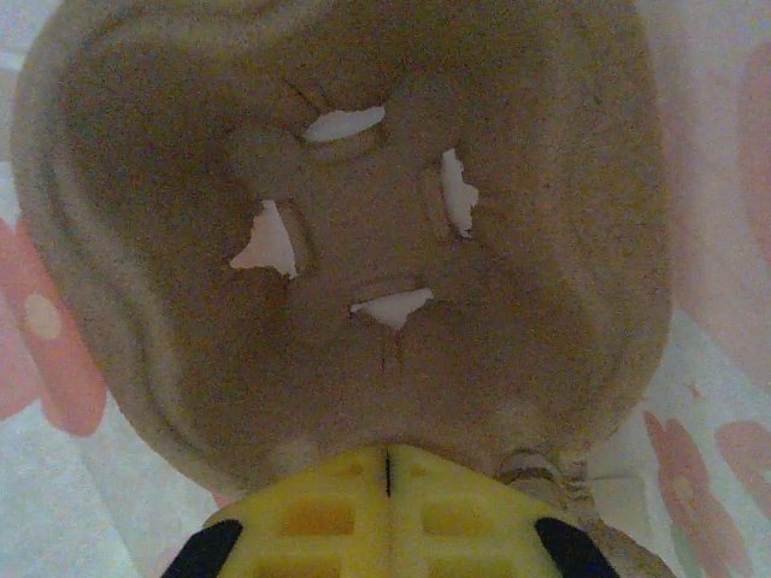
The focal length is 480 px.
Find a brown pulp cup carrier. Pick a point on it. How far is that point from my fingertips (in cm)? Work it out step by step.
Where the fingertips would meet: at (387, 469), depth ≈ 9.3 cm
Brown pulp cup carrier: at (164, 113), depth ≈ 9.7 cm
Forward = object depth - fingertip depth = 9.7 - 9.3 = 0.4 cm
Right of the fingertips ≈ -4.6 cm
Down from the fingertips ≈ -7.2 cm
Straight-line distance = sqrt(forward^2 + right^2 + down^2) = sqrt(0.4^2 + (-4.6)^2 + (-7.2)^2) = 8.6 cm
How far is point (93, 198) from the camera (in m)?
0.088
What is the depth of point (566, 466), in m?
0.103
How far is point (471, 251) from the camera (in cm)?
12.5
